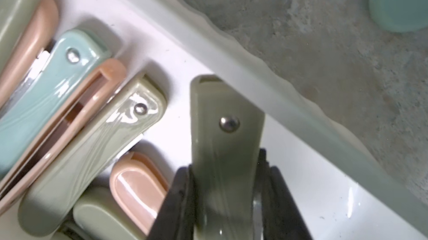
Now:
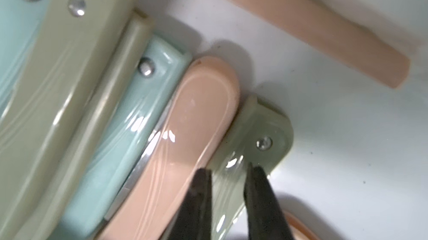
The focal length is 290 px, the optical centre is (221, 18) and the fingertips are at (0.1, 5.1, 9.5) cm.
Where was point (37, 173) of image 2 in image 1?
out of view
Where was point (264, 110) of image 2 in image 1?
[144, 83]
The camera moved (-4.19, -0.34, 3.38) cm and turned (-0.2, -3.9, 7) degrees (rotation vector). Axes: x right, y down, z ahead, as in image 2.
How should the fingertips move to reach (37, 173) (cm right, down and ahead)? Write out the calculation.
Same point in image 1: out of view, so can't triangulate
Estimated depth ≈ 9.3 cm
Right of the camera ≈ -6.0 cm
Down from the camera ≈ 4.7 cm
From the fingertips = (right, down, depth) - fingertips = (-6.0, 4.7, 9.3) - (0.1, 5.1, 9.5) = (-6.1, -0.4, -0.2) cm
Between the fingers? no
